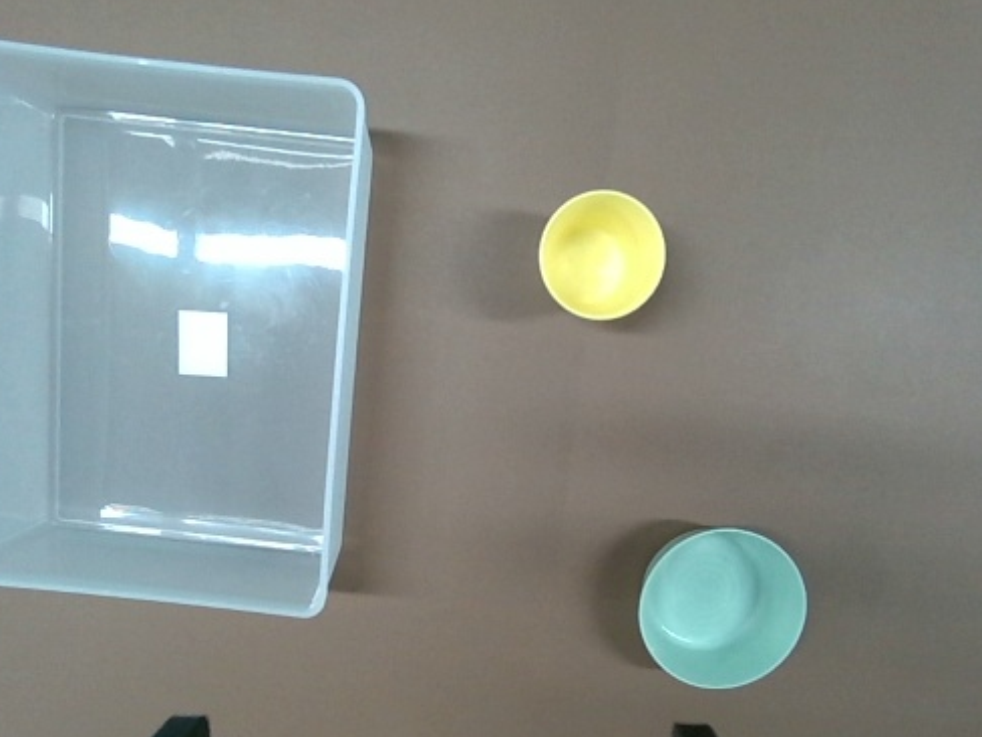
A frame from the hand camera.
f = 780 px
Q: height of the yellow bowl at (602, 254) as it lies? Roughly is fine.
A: 0.06m
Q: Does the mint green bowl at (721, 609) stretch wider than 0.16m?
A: no
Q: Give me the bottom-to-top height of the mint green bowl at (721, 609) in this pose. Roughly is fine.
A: 0.03m
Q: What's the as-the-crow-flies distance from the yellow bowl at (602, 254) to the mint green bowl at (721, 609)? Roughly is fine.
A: 0.28m
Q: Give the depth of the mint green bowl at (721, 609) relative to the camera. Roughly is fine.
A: 0.60m
